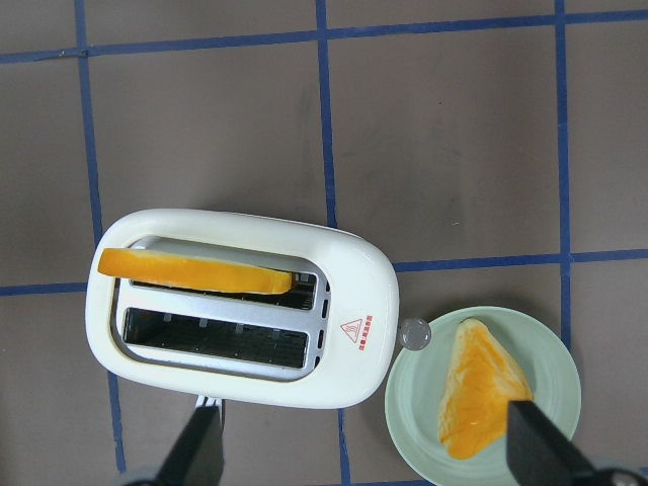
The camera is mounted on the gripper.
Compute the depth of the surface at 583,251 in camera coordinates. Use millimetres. 486 mm.
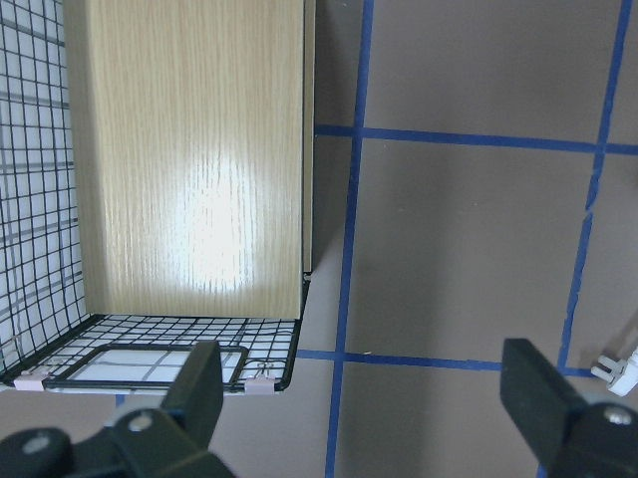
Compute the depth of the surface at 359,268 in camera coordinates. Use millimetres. 477 mm.
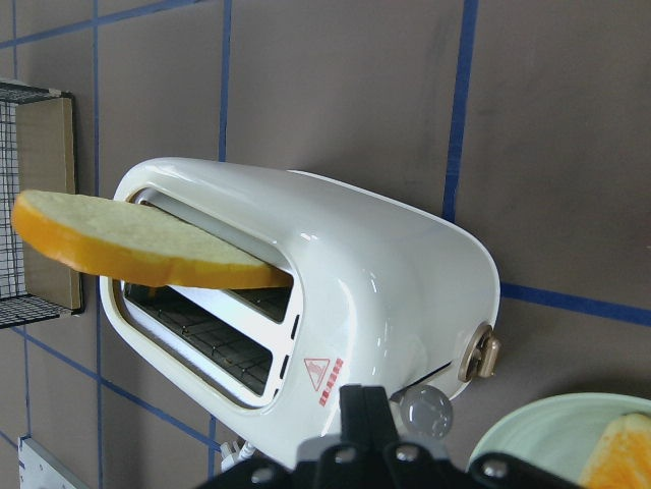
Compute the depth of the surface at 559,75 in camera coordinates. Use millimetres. 295 mm.
